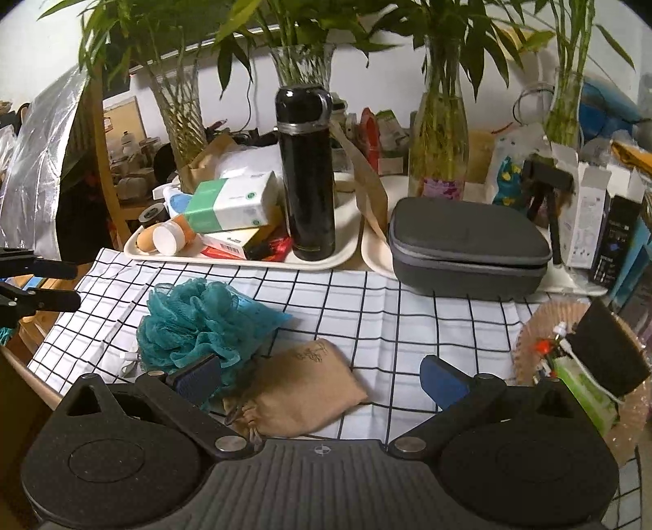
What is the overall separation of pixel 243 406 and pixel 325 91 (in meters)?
0.34

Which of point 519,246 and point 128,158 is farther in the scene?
point 128,158

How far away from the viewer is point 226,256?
1.506 feet

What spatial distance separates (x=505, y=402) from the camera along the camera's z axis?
0.07m

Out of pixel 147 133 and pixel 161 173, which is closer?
pixel 161 173

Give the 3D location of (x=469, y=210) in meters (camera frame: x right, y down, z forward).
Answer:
(0.205, -0.102, 0.383)

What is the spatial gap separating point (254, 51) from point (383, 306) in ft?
3.24

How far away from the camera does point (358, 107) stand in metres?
0.85

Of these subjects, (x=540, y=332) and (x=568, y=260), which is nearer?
(x=540, y=332)

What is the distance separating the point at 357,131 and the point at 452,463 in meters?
0.84

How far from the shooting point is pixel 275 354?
333 mm

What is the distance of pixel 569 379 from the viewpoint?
0.22 meters

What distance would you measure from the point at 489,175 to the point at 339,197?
0.973 ft

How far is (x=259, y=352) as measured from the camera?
33.5 cm

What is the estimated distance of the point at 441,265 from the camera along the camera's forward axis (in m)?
0.32

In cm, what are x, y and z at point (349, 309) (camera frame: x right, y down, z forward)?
(3.3, 3.2, 37.3)

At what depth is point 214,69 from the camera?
86.0 centimetres

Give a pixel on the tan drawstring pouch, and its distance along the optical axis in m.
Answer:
(298, 391), 0.286 m
